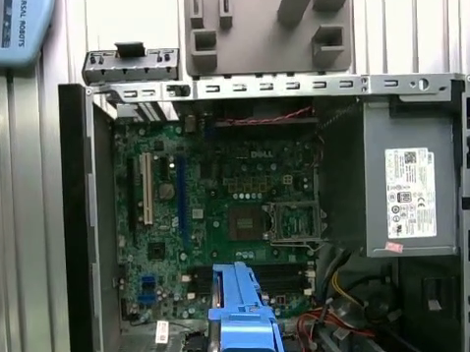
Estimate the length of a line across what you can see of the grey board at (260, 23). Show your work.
True size ≈ 20.6 cm
Endpoints: (185, 23), (350, 23)
Size in pixels = 350 − 185 = 165 px
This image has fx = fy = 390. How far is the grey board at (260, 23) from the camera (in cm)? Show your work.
Distance = focal length × true size ÷ size in pixels = 390 × 20.6 ÷ 165 = 48.7 cm
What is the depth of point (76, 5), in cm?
48.9
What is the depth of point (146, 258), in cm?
48.2
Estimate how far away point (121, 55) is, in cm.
36.2
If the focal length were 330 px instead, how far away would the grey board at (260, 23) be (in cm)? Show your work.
Distance = focal length × true size ÷ size in pixels = 330 × 20.6 ÷ 165 = 41.2 cm
